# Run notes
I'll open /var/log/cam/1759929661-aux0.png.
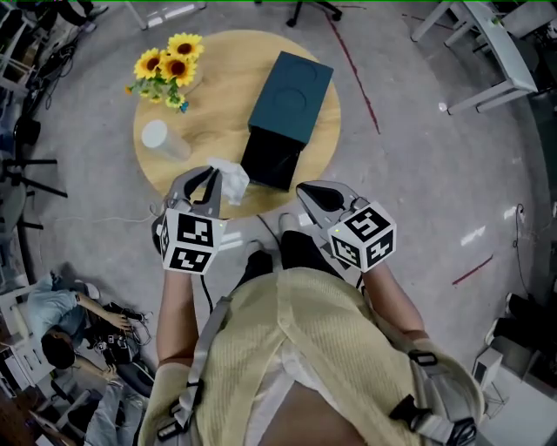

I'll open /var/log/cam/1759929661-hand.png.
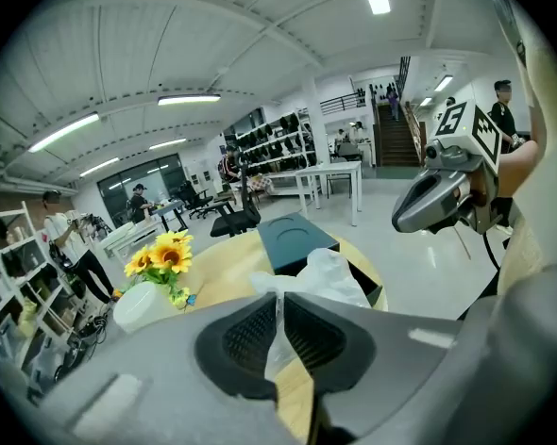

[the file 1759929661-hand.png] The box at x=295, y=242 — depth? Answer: Approx. 0.33 metres
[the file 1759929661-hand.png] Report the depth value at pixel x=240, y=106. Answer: Approx. 3.38 metres
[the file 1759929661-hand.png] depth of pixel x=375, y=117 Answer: Approx. 3.35 metres
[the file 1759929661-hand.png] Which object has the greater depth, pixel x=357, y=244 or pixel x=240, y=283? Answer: Pixel x=357, y=244
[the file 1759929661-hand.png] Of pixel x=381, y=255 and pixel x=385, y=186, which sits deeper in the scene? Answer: Pixel x=385, y=186
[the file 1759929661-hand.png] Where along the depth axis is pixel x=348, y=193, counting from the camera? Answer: Approx. 2.92 metres
